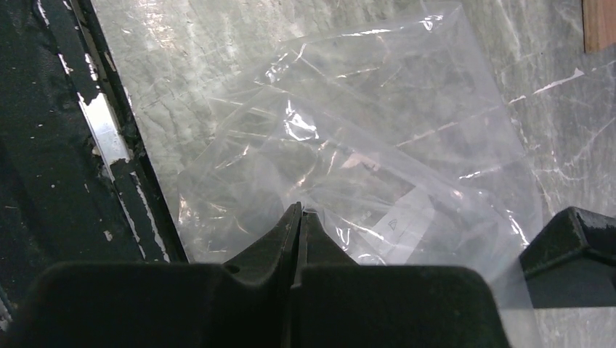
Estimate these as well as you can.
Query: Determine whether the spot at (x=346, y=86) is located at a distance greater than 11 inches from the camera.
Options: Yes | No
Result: No
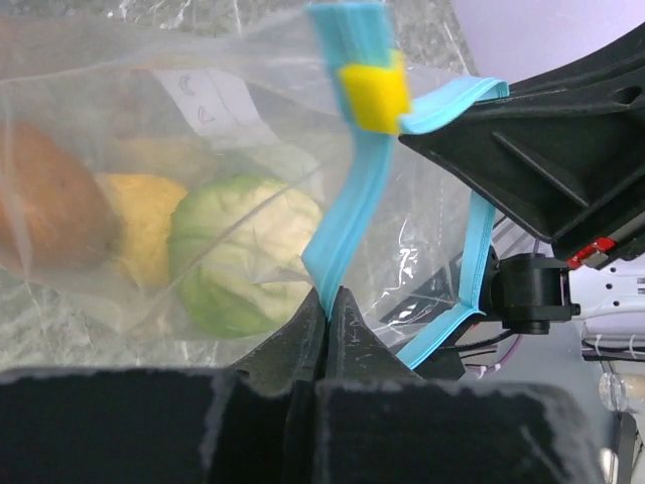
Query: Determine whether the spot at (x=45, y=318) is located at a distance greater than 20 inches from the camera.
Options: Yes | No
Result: No
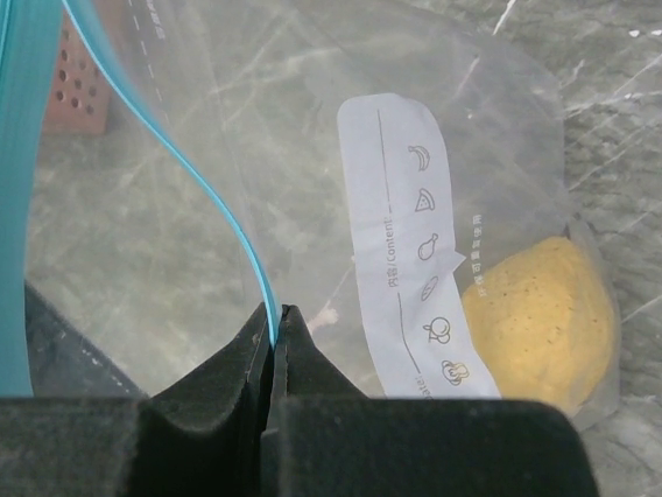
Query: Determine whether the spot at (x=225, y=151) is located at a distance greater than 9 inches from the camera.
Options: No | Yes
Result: Yes
